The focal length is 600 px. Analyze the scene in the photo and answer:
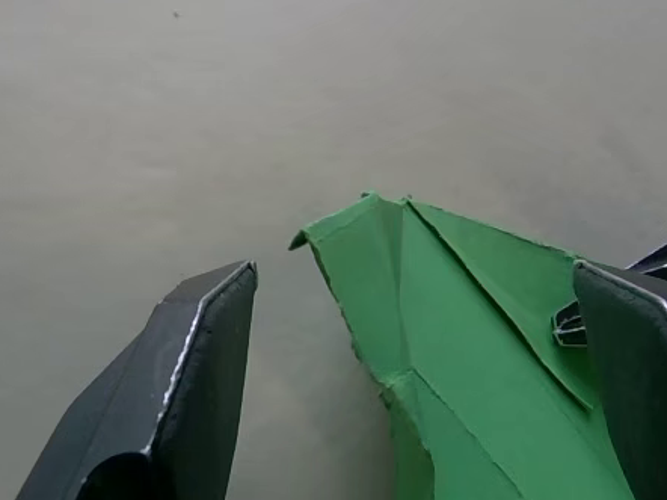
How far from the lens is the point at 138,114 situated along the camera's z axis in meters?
0.151

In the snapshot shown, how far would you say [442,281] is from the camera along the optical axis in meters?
0.141

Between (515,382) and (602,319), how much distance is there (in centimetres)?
4.8

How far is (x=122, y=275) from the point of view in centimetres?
12.8

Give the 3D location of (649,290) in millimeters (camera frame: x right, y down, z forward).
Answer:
(41, 5, 75)

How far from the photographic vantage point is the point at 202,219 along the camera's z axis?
0.461 feet

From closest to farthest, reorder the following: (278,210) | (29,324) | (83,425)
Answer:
1. (83,425)
2. (29,324)
3. (278,210)

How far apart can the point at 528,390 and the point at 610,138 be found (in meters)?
0.109

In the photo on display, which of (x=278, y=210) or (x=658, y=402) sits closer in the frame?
(x=658, y=402)

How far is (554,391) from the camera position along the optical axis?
0.135 meters

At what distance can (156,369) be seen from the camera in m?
0.067

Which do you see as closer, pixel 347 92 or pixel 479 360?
pixel 479 360

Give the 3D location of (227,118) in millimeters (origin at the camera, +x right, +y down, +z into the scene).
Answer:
(-28, -35, 158)

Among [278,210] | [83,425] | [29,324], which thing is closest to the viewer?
[83,425]

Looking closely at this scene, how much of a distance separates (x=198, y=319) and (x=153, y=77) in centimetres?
10.3

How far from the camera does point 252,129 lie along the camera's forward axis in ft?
0.522

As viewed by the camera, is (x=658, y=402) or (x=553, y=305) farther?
(x=553, y=305)

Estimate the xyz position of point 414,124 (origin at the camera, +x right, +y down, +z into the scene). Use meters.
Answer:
(0.024, -0.038, 0.178)

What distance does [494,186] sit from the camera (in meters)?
0.174

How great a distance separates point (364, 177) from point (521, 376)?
6.6 centimetres

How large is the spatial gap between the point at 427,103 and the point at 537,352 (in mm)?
86

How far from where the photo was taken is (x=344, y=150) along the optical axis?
0.541 ft
